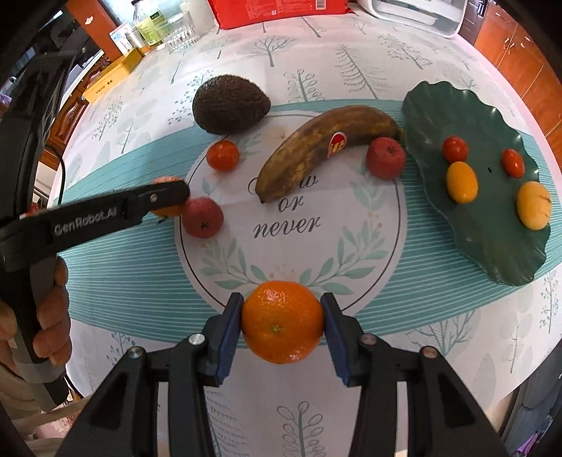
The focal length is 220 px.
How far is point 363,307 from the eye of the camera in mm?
146

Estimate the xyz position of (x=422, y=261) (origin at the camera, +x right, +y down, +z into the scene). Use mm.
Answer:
(112, 16, 145)

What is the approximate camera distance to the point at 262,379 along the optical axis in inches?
5.68

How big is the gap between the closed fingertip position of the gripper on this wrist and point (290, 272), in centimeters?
3.3

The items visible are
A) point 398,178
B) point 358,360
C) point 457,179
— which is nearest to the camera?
point 358,360

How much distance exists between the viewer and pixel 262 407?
138mm

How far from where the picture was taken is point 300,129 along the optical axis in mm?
149

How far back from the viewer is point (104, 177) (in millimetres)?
220

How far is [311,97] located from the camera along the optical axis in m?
0.192

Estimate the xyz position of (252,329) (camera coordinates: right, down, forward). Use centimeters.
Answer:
(-1.4, 4.2, 9.7)

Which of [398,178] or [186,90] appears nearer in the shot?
[398,178]

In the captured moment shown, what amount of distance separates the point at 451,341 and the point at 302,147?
0.664 ft

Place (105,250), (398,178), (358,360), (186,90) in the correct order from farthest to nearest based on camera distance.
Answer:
(186,90), (105,250), (398,178), (358,360)

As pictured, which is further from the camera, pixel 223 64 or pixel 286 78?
pixel 223 64

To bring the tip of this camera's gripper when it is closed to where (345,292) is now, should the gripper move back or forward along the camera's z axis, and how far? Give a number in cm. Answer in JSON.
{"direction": "forward", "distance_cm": 2.1}

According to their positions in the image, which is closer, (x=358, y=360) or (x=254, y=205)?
(x=358, y=360)

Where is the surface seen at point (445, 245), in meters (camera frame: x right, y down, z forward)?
(0.140, 0.003, 0.144)

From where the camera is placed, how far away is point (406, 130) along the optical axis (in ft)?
0.458

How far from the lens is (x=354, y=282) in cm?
15.1

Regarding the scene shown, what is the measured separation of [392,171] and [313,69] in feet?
0.586

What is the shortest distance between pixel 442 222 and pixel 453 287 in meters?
0.057

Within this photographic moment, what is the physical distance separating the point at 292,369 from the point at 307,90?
27.2cm

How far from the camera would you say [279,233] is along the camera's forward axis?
0.166 metres

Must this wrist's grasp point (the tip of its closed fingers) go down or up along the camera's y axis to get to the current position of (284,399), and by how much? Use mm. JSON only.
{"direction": "down", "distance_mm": 89}

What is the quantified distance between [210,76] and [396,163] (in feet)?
0.903

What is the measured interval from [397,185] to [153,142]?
0.907ft

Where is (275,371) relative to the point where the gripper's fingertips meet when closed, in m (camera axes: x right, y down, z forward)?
(-0.006, 0.063, 0.015)
